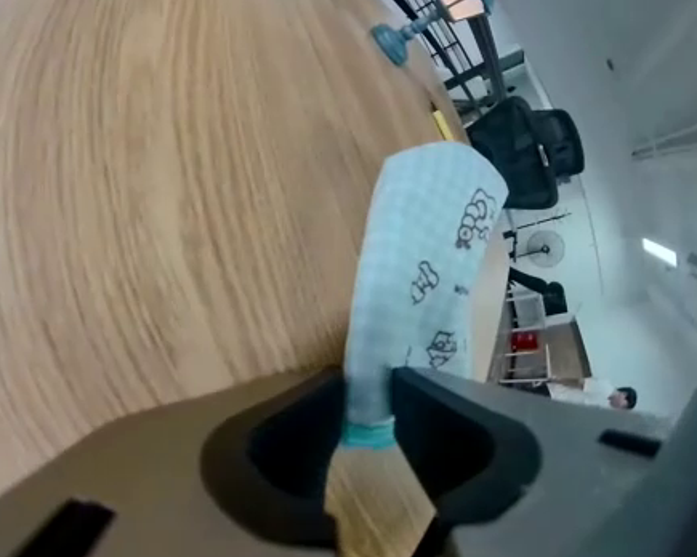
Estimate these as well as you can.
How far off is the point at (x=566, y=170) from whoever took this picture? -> About 703 millimeters.
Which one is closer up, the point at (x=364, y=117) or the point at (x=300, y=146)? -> The point at (x=300, y=146).
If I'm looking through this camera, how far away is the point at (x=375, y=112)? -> About 193 millimeters.
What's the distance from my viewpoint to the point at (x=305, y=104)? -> About 126 millimeters.
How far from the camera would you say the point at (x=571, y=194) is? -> About 3364 millimeters.
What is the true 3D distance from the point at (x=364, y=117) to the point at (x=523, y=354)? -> About 4944 millimeters.
